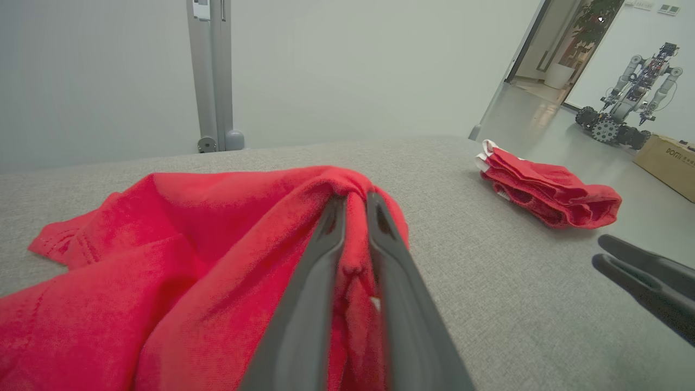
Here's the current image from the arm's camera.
What distance is point <164, 41> from the camera at? Answer in a sentence.
=> I'd estimate 44.2 cm.
What distance is point <146, 14> from the camera at? Answer in a sentence.
=> I'd estimate 40.6 cm.
What distance is point <61, 123> from the camera at? Answer in a sentence.
=> I'd estimate 43.2 cm.
What distance is point <319, 130> from the camera at? Answer in a sentence.
=> I'd estimate 66.2 cm.
